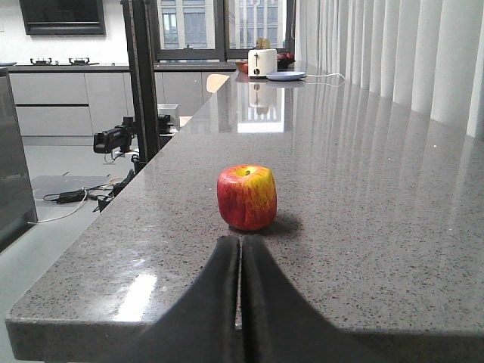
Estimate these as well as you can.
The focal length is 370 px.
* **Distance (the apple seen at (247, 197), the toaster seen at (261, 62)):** 6.2 ft
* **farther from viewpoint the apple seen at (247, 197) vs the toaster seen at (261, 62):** the toaster
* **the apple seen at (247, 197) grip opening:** 0.2 ft
